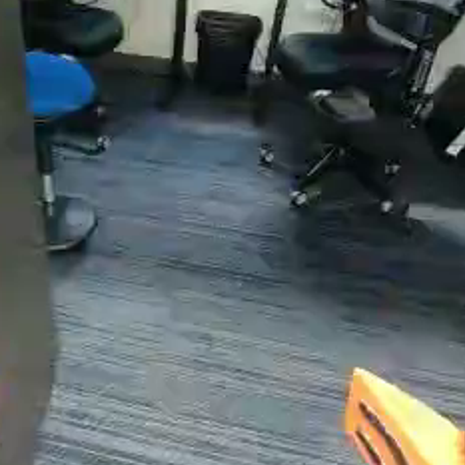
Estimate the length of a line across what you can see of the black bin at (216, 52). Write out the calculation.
True size: about 32.8 cm
Opposite edges: (197, 51), (252, 56)
Apparent size = sqrt((252 - 197)^2 + (56 - 51)^2) = 55 px
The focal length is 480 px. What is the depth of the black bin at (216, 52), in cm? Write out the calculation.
Distance from the camera = focal length * true size / apparent size = 480 * 32.8 / 55 = 286.3 cm
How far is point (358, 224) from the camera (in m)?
1.876
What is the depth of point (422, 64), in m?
1.608
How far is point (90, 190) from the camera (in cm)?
195.5
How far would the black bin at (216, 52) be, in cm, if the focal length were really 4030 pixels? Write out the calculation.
Distance from the camera = focal length * true size / apparent size = 4030 * 32.8 / 55 = 2403.3 cm
